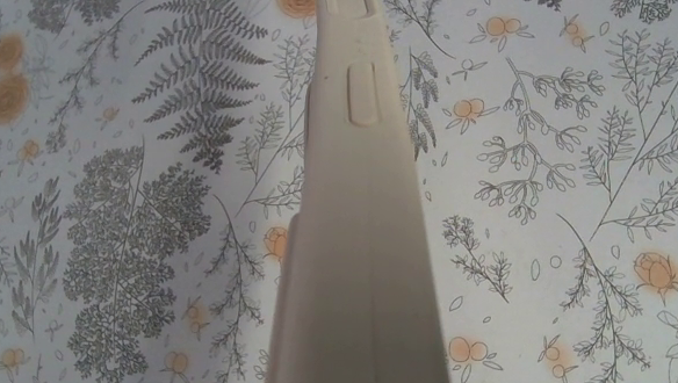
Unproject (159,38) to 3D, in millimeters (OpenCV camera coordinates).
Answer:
(-128, -109, 366)

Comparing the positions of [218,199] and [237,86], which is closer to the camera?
[218,199]

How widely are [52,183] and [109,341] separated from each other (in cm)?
12.2

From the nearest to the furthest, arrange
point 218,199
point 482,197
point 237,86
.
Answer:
1. point 482,197
2. point 218,199
3. point 237,86

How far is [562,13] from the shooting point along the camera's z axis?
11.99 inches

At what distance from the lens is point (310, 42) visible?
1.109ft

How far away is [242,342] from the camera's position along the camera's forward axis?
28.7 cm

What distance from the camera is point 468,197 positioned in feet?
0.932

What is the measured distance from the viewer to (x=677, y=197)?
0.853 feet

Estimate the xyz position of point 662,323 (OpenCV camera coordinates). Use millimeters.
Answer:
(162, 66, 244)

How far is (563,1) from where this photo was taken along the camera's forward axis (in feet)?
1.007

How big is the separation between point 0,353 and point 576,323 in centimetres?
35.1

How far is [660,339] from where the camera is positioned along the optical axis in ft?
0.794

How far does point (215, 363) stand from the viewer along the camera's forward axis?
0.942 feet

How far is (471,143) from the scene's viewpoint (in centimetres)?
29.3

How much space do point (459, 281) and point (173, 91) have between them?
22.8 centimetres

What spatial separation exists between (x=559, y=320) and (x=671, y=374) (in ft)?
0.185

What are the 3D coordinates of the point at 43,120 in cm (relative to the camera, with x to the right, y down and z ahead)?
(-21.5, -5.1, 36.8)

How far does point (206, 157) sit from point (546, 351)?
232 millimetres

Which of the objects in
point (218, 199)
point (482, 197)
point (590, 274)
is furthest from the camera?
point (218, 199)

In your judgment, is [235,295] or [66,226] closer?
[235,295]
